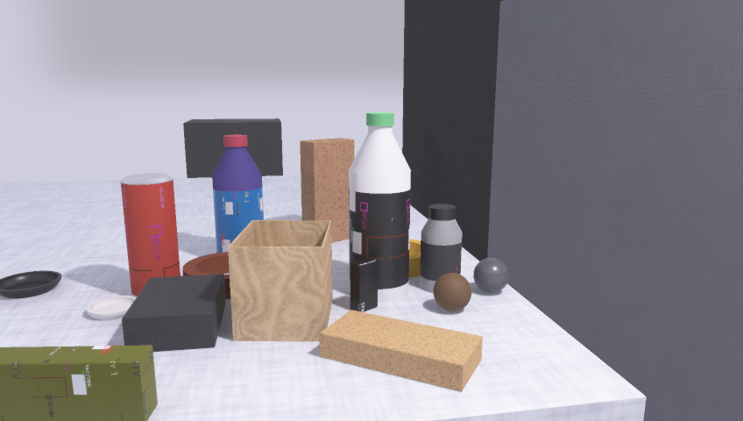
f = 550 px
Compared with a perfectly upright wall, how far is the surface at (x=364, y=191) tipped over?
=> 1°
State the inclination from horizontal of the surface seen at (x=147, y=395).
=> 90°
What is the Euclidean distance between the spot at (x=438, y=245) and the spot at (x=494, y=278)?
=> 7.1 centimetres
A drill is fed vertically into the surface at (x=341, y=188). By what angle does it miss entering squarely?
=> 90°
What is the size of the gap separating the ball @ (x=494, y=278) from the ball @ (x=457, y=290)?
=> 3.4 centimetres
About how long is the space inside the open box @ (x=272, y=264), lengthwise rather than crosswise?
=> 9.7 centimetres
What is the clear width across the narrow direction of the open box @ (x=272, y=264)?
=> 8.1 centimetres
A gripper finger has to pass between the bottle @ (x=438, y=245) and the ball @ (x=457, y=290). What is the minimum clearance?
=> 2.6 centimetres
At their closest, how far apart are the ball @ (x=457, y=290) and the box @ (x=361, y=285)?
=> 5.8 centimetres
